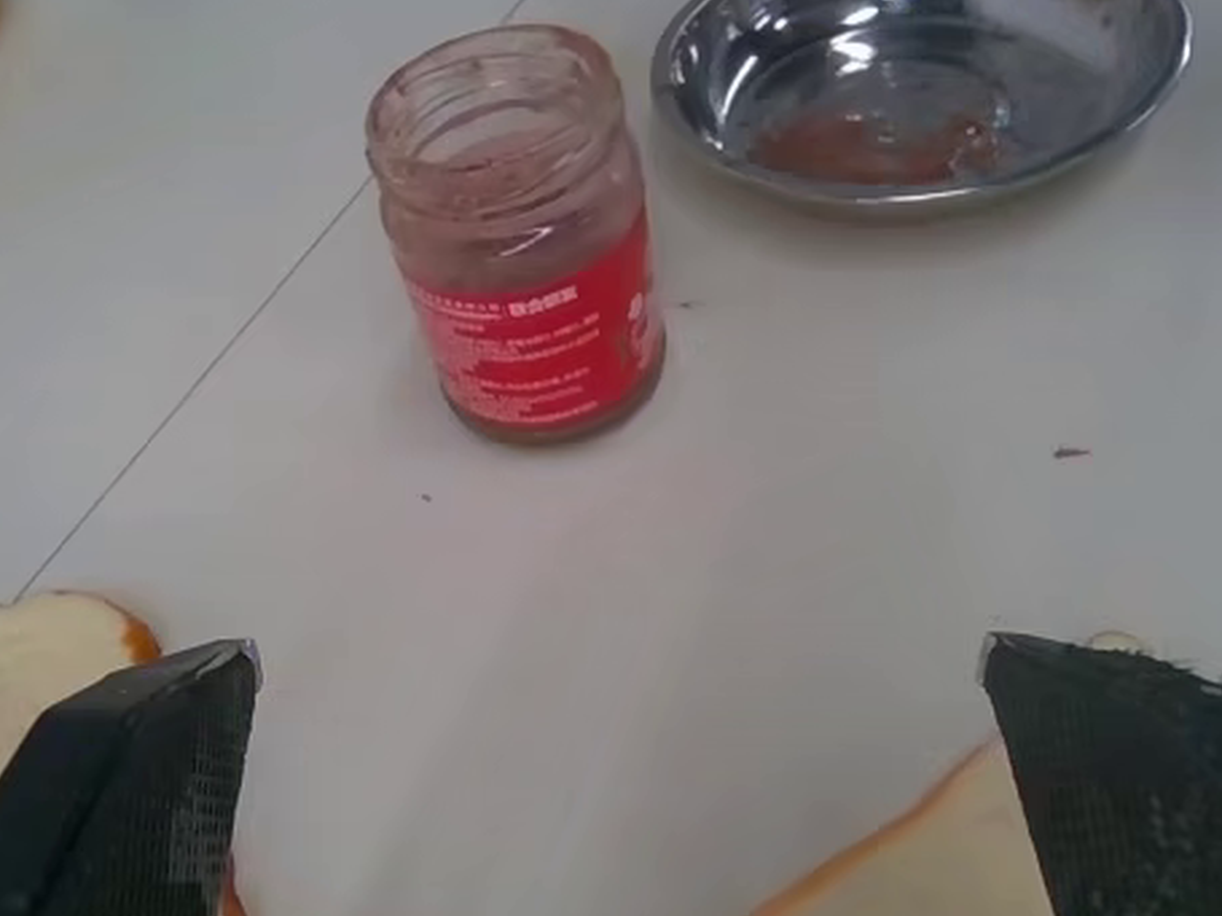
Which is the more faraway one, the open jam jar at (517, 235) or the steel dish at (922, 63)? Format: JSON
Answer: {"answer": "steel dish"}
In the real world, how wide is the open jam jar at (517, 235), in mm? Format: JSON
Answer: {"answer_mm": 55}
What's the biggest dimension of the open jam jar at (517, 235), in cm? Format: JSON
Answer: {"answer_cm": 9.0}
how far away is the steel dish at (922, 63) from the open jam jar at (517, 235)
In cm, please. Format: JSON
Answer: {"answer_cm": 18.3}
